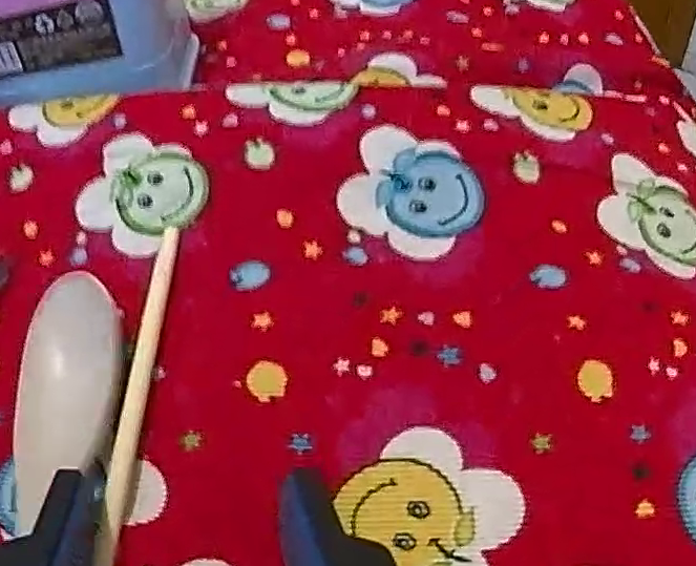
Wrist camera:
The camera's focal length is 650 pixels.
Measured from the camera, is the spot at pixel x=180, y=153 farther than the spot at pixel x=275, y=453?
Yes.
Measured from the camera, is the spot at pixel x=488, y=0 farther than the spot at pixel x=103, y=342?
Yes.
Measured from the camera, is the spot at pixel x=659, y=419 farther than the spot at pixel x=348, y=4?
No.
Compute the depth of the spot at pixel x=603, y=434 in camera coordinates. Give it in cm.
12.9
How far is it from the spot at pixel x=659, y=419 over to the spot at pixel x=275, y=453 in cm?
8.6
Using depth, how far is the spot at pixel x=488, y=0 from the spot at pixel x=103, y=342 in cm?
22.2
